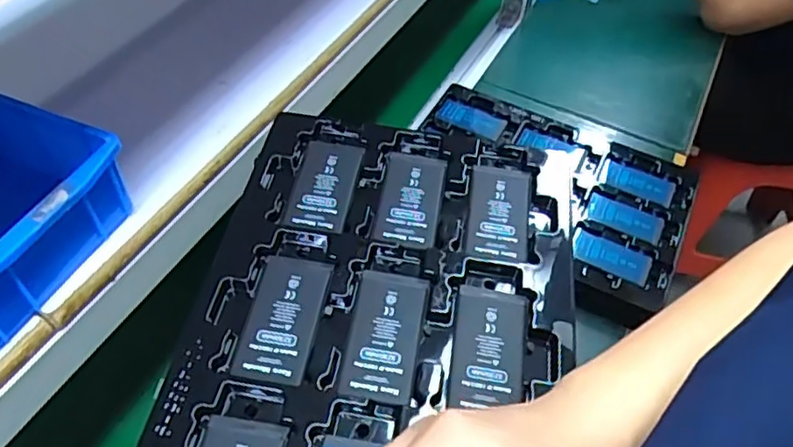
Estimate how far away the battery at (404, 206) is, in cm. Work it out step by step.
Edges: (421, 156), (404, 246)
True size ≈ 6.6 cm
Size in pixels = √((421 - 404)² + (246 - 156)²) = 92 px
Focal length ≈ 620 px
Distance from the camera = focal length · true size / size in pixels = 620 · 6.6 / 92 = 44.5 cm
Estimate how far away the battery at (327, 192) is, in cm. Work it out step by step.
Edges: (335, 143), (311, 229)
True size ≈ 6.4 cm
Size in pixels = √((335 - 311)² + (229 - 143)²) = 89 px
Distance from the camera = focal length · true size / size in pixels = 620 · 6.4 / 89 = 44.6 cm
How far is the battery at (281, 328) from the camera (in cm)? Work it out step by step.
Edges: (298, 259), (264, 381)
True size ≈ 7.7 cm
Size in pixels = √((298 - 264)² + (381 - 259)²) = 127 px
Distance from the camera = focal length · true size / size in pixels = 620 · 7.7 / 127 = 37.6 cm
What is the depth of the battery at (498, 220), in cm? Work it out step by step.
Edges: (498, 167), (498, 260)
True size ≈ 6.5 cm
Size in pixels = 260 - 167 = 93 px
Distance from the camera = focal length · true size / size in pixels = 620 · 6.5 / 93 = 43.3 cm
